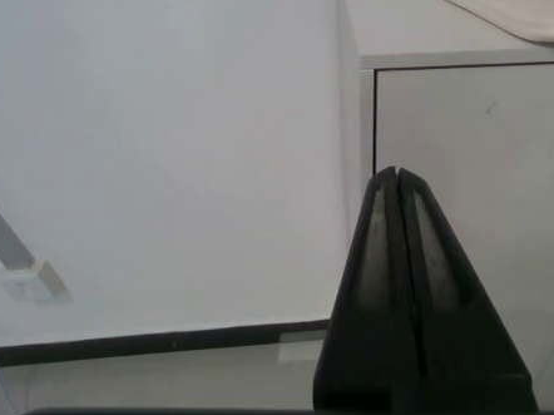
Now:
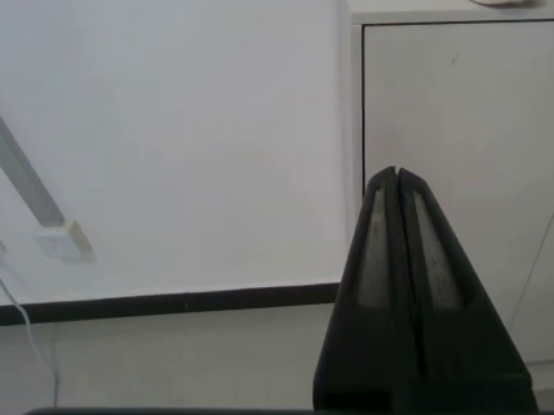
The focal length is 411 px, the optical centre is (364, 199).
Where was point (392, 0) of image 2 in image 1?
[412, 36]
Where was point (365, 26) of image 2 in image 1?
[378, 71]
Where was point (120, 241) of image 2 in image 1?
[98, 281]
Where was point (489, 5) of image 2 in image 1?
[537, 42]
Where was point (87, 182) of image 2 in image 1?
[56, 220]
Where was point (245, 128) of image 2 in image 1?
[233, 161]
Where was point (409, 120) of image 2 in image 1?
[430, 181]
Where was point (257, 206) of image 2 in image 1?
[249, 243]
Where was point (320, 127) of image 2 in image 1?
[318, 159]
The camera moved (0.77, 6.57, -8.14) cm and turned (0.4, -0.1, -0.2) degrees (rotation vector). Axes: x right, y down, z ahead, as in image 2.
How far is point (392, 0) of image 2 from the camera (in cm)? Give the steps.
Match in image 1: (412, 36)
Lens distortion: small
Without the rotation = (412, 36) rotated by (-0.4, 0.1, 0.2) degrees = (413, 39)
Parallax in y = 39 - 0 = 39 px
Pixels from centre = 39 - 199 = -160 px
Depth = (focal length · move down - pixels from centre · move ahead) / parallax = (411 · 6.57 - (-160) · (-8.14)) / 39 = (2700.27 - 1302.4) / 39 = 1397.87 / 39 = 35.8 cm
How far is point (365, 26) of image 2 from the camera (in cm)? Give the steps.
Match in image 1: (378, 71)
Lens distortion: small
Without the rotation = (378, 71) rotated by (-0.4, 0.1, 0.2) degrees = (379, 74)
Parallax in y = 74 - 26 = 48 px
Pixels from centre = 74 - 199 = -125 px
Depth = (focal length · move down - pixels from centre · move ahead) / parallax = (411 · 6.57 - (-125) · (-8.14)) / 48 = (2700.27 - 1017.5) / 48 = 1682.77 / 48 = 35.1 cm
